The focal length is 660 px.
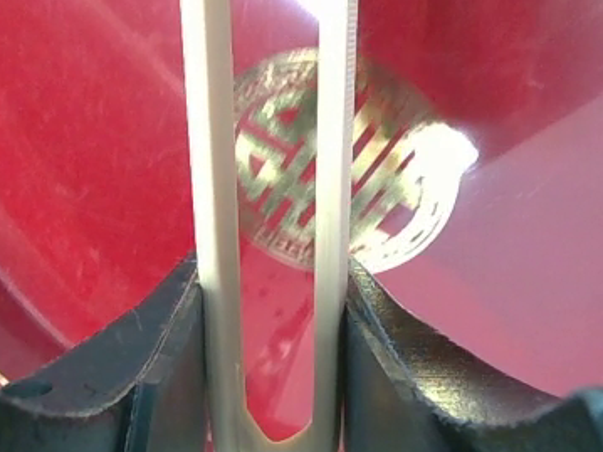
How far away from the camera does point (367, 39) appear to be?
0.516ft

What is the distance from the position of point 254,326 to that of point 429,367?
0.478ft

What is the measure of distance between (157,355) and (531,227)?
0.121 m

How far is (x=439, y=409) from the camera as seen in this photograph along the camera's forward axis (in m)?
0.069

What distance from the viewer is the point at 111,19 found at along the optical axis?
0.565ft

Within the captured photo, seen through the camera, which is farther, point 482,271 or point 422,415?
point 482,271

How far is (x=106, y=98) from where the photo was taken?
188 millimetres

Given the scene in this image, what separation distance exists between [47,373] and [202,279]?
44mm

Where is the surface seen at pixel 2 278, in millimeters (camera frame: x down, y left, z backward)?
(20, 113, -247)

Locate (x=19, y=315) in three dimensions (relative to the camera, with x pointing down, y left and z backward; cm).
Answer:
(3.4, 10.8, -25.2)

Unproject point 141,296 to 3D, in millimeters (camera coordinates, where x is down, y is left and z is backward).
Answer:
(25, 57, -234)

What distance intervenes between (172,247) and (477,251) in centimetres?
9.6

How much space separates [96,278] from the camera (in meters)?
0.235

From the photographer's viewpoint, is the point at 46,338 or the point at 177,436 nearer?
the point at 177,436

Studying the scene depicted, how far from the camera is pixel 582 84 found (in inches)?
5.96

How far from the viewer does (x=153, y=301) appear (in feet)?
0.367

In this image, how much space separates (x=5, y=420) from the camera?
0.041m

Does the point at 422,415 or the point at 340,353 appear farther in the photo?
the point at 340,353

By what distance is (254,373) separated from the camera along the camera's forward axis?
242mm

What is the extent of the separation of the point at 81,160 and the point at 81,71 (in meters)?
0.031

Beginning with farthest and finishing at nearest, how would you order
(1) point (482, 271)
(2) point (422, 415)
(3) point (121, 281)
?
(3) point (121, 281) > (1) point (482, 271) > (2) point (422, 415)

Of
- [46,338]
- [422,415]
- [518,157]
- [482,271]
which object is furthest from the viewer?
[46,338]

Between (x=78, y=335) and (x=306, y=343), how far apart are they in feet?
0.309
